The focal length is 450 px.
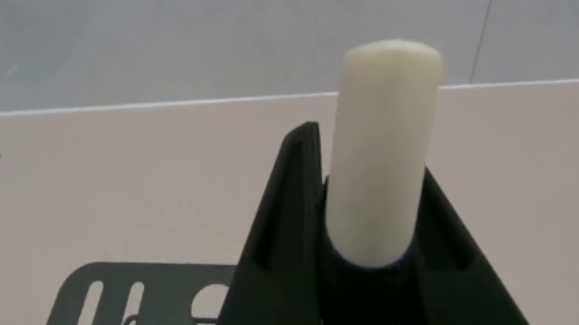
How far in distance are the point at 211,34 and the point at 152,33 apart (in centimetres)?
6.9

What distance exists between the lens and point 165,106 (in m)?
0.609

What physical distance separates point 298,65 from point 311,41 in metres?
0.038

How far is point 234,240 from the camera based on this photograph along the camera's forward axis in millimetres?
438

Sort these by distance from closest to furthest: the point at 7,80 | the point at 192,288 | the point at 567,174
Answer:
1. the point at 192,288
2. the point at 567,174
3. the point at 7,80

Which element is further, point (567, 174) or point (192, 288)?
point (567, 174)

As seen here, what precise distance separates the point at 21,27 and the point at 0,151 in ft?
0.496

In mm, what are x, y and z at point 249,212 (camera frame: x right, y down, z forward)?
(-41, 52, 462)

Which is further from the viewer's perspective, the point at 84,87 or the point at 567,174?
the point at 84,87

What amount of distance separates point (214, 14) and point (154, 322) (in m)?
0.436

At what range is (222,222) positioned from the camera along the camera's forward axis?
17.95 inches

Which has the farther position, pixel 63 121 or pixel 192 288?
pixel 63 121

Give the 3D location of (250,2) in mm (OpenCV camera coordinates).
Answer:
(-44, -184, 517)

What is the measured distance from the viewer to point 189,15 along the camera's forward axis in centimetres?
52.8

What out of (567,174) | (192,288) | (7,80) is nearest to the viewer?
(192,288)

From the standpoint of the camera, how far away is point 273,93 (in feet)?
1.970

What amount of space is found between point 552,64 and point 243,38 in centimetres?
40.1

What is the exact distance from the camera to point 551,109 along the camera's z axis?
21.67 inches

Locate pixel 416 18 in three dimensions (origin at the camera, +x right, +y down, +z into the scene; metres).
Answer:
(0.152, -0.172, 0.526)

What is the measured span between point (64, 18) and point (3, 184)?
0.664 ft

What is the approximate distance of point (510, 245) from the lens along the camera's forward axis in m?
0.407

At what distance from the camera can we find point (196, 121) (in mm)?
580

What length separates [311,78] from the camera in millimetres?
583
